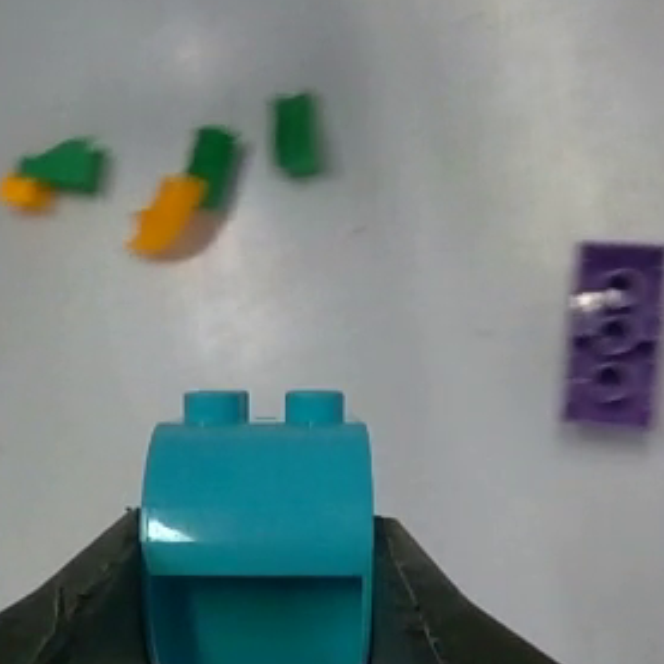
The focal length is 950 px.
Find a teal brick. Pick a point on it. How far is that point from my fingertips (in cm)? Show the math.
Where the fingertips would meet: pixel (261, 534), depth ≈ 14.9 cm
Teal brick: pixel (255, 530), depth ≈ 12.8 cm
Ahead = object depth − fingertip depth = 12.8 − 14.9 = -2.1 cm
Right of the fingertips ≈ 0.0 cm
Down from the fingertips ≈ -0.3 cm
Total distance = √(ahead² + right² + down²) = √((-2.1)² + 0.0² + (-0.3)²) = 2.1 cm
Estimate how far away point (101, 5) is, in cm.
39.6
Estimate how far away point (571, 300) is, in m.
0.347
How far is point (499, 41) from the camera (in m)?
0.355
